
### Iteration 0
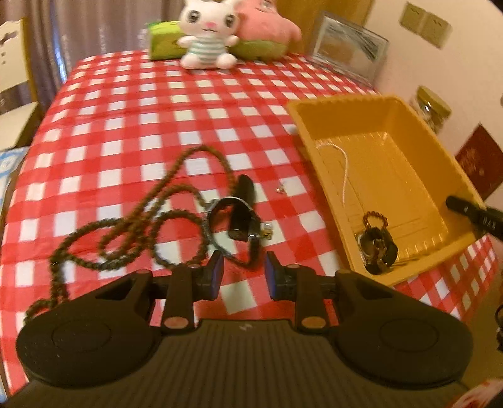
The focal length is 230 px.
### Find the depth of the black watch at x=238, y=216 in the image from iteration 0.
~224 mm.


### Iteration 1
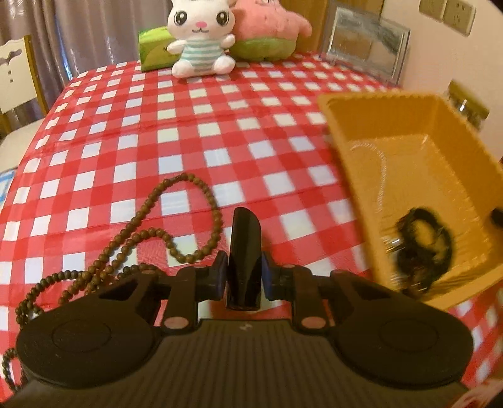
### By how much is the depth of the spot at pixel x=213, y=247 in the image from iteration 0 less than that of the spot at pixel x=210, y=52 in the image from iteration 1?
134 mm.


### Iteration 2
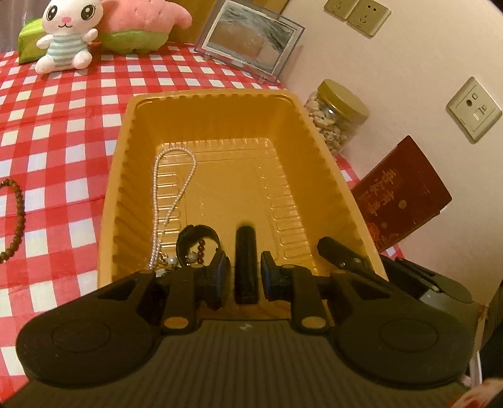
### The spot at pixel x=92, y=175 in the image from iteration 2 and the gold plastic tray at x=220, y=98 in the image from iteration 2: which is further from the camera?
The gold plastic tray at x=220, y=98 in the image from iteration 2.

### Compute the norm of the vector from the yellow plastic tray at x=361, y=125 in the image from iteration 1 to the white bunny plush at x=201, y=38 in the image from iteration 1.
~296 mm.


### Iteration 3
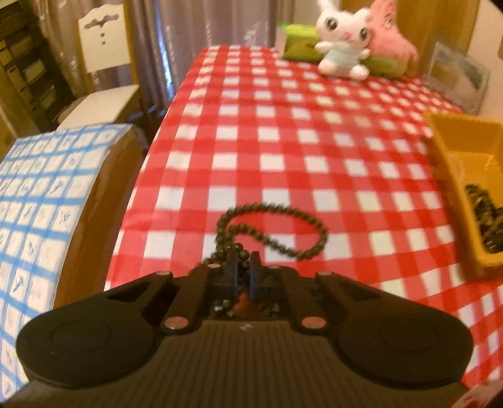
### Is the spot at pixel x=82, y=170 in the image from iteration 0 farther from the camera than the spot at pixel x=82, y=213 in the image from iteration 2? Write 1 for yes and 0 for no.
1

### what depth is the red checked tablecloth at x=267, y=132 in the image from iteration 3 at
~300 mm.

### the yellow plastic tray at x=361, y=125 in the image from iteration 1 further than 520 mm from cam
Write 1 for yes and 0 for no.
0

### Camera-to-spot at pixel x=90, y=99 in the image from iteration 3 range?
~1048 mm.

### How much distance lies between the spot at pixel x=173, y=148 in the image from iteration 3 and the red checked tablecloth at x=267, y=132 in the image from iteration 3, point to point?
~123 mm.

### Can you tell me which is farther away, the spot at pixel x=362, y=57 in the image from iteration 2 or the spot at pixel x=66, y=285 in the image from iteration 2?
The spot at pixel x=362, y=57 in the image from iteration 2.

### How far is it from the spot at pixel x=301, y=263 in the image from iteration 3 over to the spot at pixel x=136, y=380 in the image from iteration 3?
~175 mm.

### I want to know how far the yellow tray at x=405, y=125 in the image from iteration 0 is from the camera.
~293 mm.

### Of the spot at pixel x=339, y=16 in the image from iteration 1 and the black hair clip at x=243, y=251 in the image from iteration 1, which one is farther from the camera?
The spot at pixel x=339, y=16 in the image from iteration 1.

